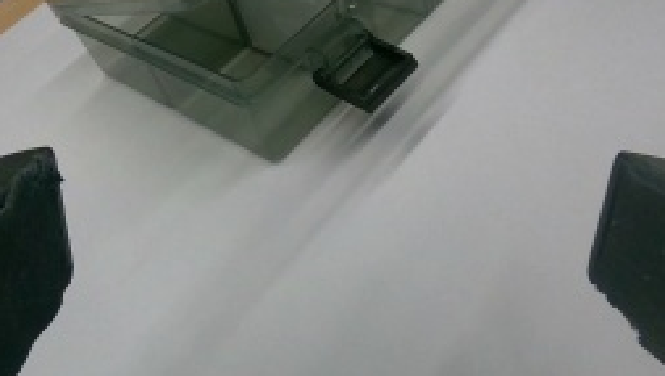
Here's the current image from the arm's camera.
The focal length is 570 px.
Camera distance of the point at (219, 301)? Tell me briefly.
Maybe 176 mm.
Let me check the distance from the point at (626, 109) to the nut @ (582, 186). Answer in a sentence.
I don't see any nut in this image.
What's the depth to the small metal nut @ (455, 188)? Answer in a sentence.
I'd need a view that shows the small metal nut, and this one doesn't.
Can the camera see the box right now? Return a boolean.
True
